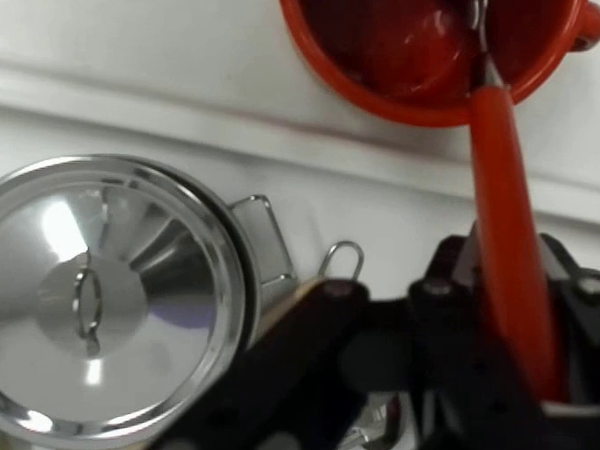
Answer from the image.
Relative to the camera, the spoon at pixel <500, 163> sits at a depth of 146 millimeters.
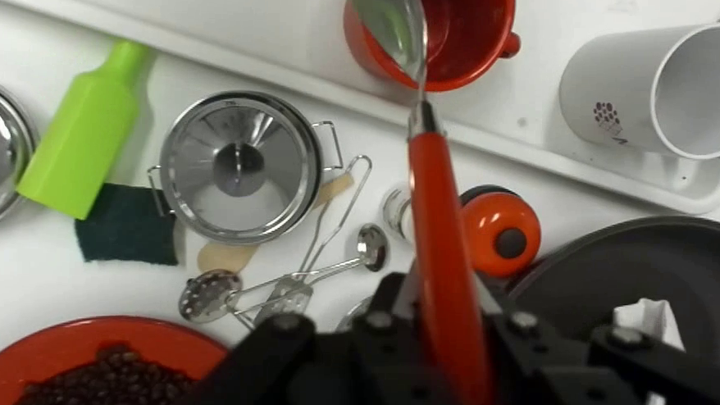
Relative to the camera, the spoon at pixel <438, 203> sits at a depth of 155 millimeters.
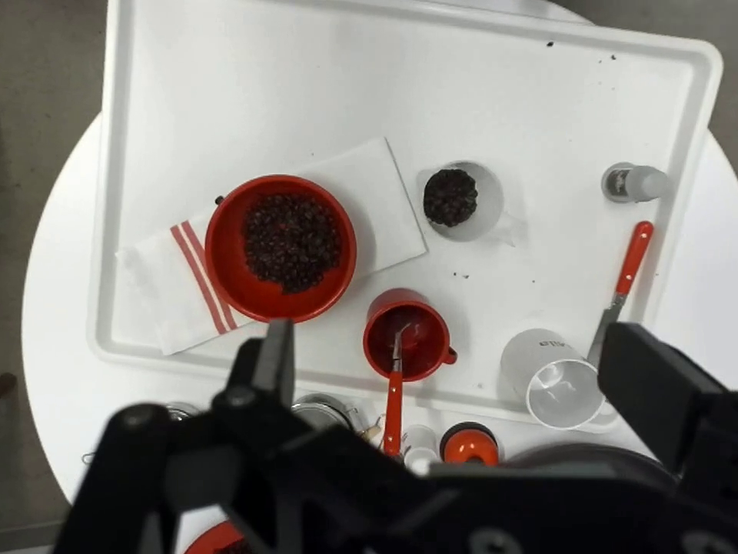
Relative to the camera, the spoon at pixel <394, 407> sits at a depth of 545 millimeters.
